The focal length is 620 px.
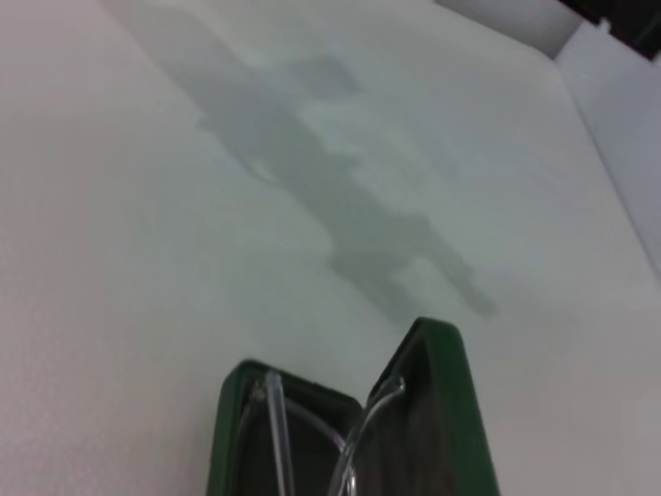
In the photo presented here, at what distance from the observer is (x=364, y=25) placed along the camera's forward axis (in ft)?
1.794

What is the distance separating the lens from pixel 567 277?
0.437 meters

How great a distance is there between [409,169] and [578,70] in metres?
0.300

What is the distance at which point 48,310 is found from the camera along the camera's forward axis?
0.822 ft

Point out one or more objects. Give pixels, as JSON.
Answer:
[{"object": "glasses", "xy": [356, 438]}, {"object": "case", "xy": [428, 412]}]

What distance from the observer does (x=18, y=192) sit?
0.910ft

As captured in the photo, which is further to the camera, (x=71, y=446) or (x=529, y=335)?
(x=529, y=335)

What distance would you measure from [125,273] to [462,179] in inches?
10.35

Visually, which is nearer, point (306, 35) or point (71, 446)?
point (71, 446)

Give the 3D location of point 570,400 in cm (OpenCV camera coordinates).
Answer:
(13.3, 8.6, 35.9)

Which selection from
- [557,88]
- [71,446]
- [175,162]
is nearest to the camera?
[71,446]

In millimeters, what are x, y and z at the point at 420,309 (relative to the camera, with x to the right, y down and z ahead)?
(46, 33, 348)

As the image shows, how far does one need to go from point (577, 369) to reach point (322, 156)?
0.203 m

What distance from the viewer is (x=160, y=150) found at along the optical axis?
334mm

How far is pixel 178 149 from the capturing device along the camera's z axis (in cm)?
34.0

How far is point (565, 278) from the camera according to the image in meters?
0.436

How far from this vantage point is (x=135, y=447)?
233 millimetres

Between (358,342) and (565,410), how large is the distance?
13.0 centimetres
